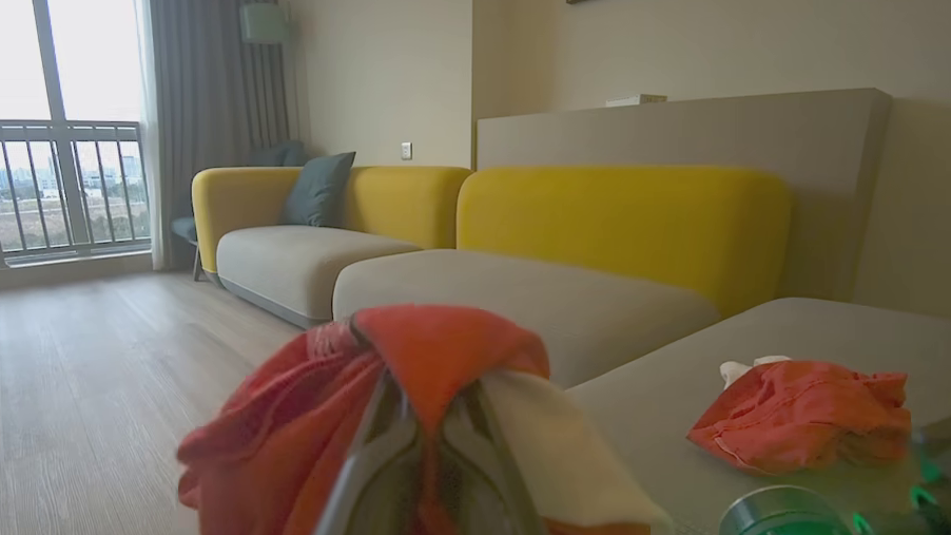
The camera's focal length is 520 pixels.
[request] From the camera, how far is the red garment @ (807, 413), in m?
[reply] 0.505m
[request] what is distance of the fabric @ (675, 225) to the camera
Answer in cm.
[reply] 142.8cm
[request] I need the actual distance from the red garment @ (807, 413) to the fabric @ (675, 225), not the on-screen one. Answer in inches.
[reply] 40.1in
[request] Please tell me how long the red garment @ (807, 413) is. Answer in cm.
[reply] 22.6cm
